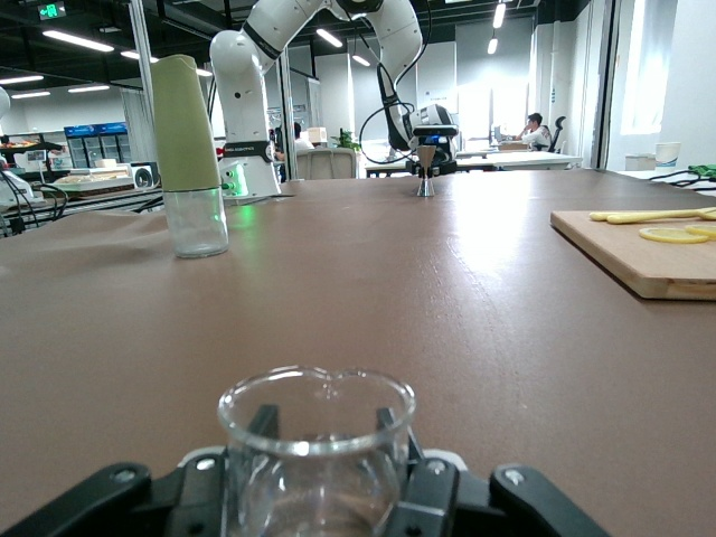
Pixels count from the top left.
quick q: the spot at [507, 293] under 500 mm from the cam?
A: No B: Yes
B
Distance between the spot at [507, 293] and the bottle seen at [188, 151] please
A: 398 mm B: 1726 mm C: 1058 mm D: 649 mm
A
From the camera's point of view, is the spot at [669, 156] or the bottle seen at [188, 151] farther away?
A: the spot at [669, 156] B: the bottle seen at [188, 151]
A
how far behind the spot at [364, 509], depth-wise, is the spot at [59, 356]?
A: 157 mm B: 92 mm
A
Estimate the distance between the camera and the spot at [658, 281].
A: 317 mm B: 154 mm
A
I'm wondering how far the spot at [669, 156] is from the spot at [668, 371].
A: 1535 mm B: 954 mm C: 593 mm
A
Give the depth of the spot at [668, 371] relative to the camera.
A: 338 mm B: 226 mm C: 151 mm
B
